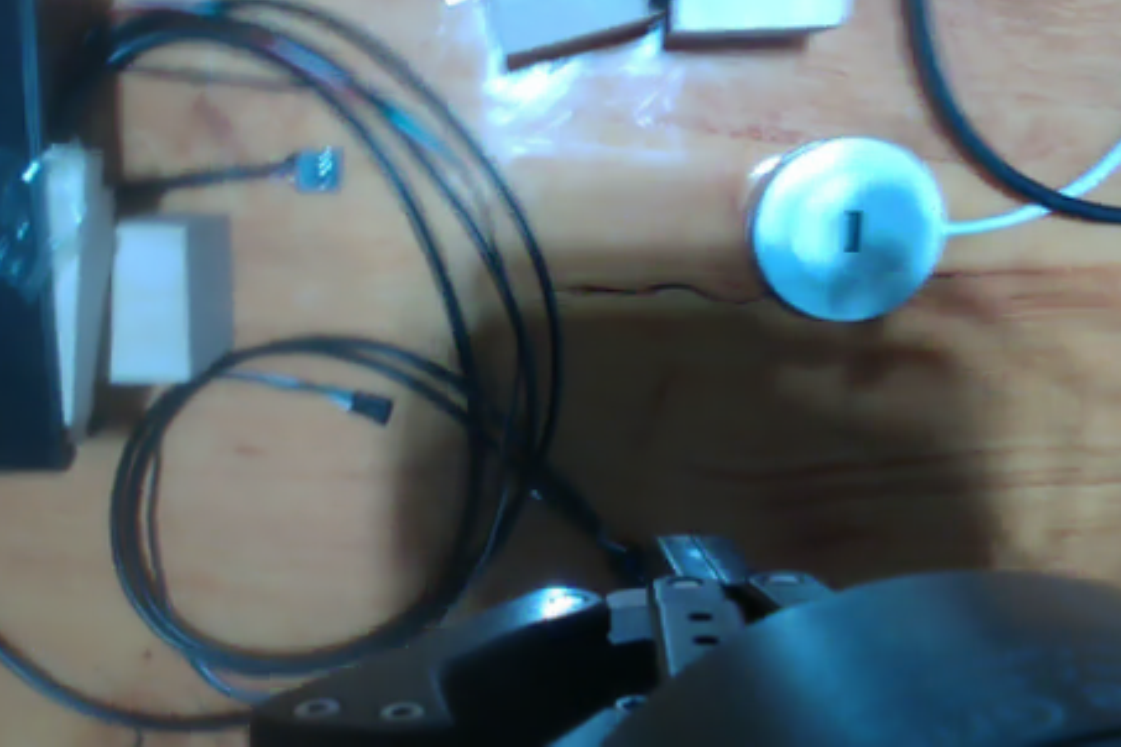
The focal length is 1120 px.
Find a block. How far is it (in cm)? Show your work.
Pixel: (171, 248)
Endpoints: (170, 216), (170, 382)
Apparent span = 382 - 216 = 166 px
Real span ~ 5.1 cm
Distance from the camera = focal length * real span / apparent span = 1120 * 5.1 / 166 = 34.4 cm
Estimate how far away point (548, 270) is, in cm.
38.7
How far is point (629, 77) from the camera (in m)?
0.376
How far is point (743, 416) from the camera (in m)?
0.394
